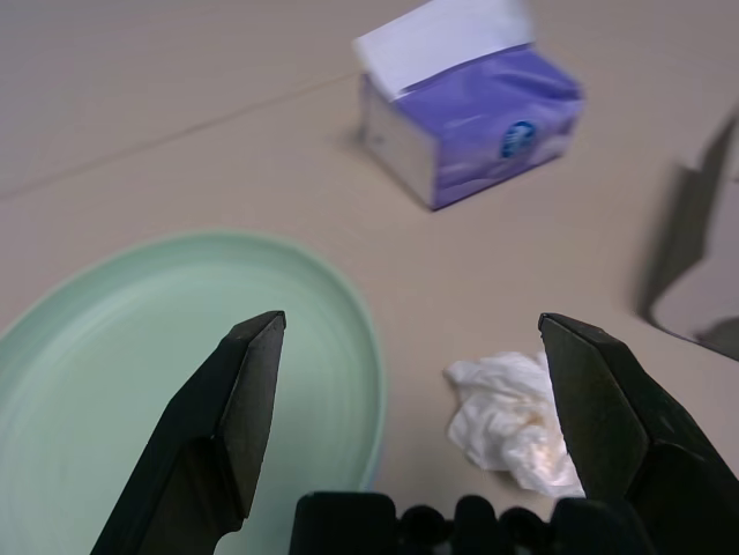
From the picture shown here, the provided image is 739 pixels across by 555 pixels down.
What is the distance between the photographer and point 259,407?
0.319 feet

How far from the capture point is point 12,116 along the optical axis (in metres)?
0.420

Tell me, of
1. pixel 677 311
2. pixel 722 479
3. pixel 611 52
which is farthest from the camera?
pixel 611 52

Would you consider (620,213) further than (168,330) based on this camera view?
Yes

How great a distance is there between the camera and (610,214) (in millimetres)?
293

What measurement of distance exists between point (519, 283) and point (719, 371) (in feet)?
0.341

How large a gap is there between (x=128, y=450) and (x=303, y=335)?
0.094 metres

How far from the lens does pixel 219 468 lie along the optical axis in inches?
3.05

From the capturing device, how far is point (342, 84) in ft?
1.365

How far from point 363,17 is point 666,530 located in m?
0.557

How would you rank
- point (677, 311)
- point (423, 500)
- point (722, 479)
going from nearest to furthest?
point (722, 479) → point (423, 500) → point (677, 311)

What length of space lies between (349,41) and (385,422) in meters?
0.414

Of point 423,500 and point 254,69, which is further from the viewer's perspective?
point 254,69

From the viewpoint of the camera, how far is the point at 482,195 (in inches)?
12.22

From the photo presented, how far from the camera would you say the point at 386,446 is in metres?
0.206

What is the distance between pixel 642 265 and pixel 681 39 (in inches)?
12.49

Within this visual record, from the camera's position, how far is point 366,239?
290 mm

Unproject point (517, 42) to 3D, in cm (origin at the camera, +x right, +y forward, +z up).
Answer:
(9.6, 29.5, 15.6)

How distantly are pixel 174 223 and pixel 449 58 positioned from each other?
0.212 meters

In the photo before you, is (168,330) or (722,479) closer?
(722,479)

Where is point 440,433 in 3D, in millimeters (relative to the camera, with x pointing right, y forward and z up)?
(32, 209, -70)

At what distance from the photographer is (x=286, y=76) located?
43.4 cm

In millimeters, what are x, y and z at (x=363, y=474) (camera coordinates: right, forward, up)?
(-3, 185, -79)
